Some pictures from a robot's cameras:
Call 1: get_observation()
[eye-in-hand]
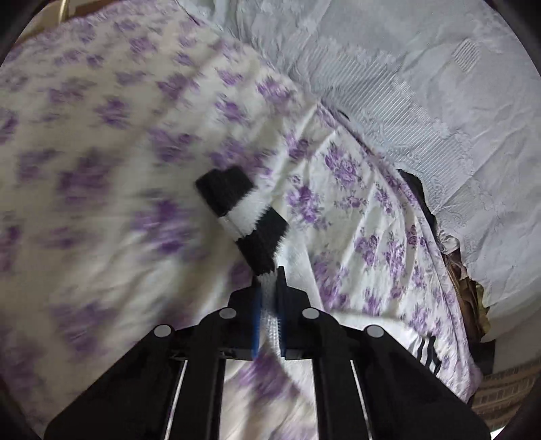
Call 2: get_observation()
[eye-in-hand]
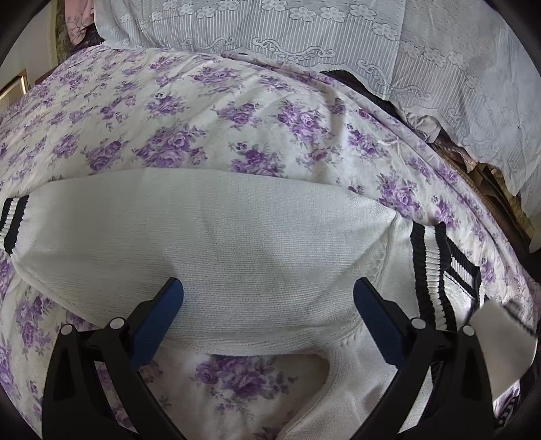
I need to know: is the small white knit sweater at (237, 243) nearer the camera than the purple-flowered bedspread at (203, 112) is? yes
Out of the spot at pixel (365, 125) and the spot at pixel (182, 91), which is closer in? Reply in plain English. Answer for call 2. The spot at pixel (182, 91), I think.
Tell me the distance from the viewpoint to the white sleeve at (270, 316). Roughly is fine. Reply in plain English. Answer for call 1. 12 centimetres from the camera.
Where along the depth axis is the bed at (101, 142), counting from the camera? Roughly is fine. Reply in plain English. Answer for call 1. The bed at (101, 142) sits about 13 centimetres away.
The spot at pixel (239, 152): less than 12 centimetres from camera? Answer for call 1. no
